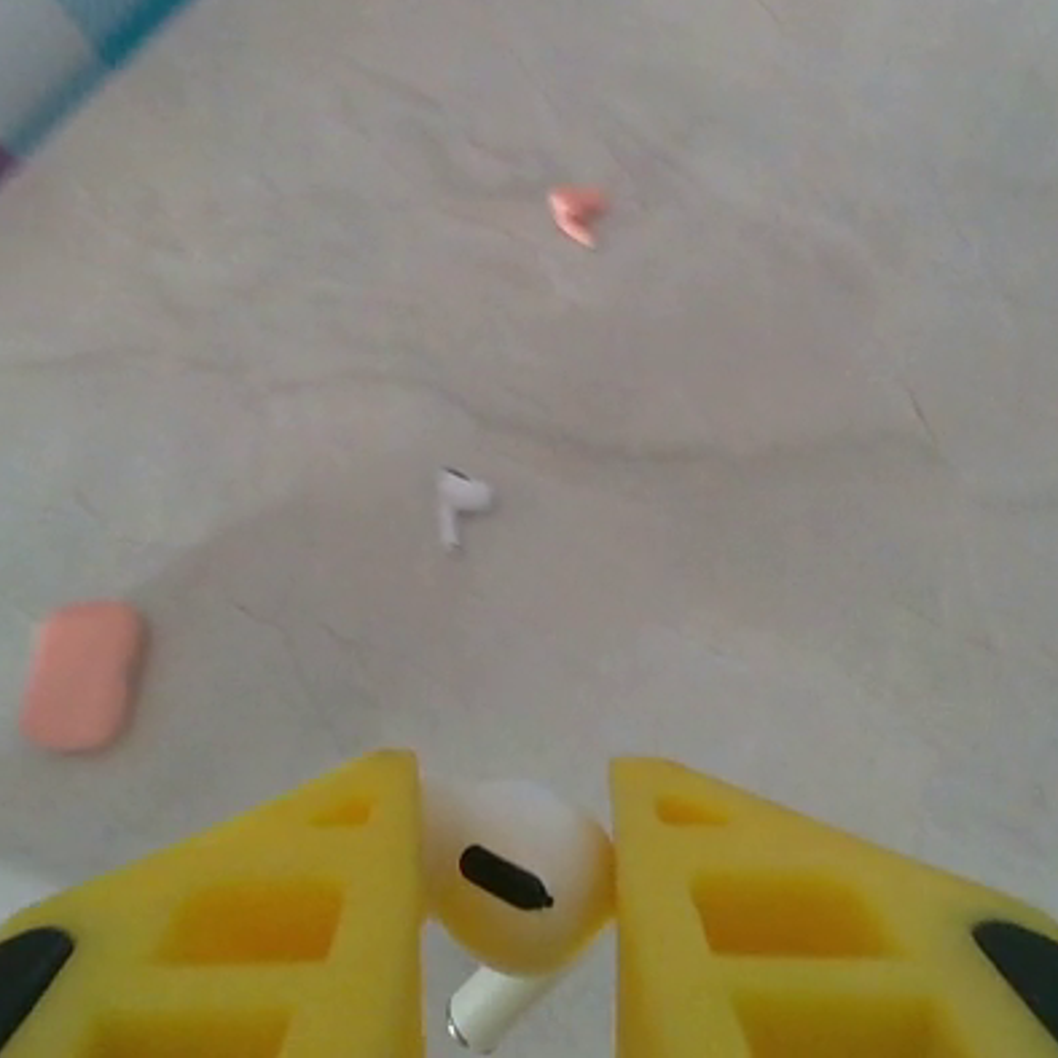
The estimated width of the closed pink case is 5 centimeters.
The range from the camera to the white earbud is 8 centimeters.
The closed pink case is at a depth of 42 centimeters.
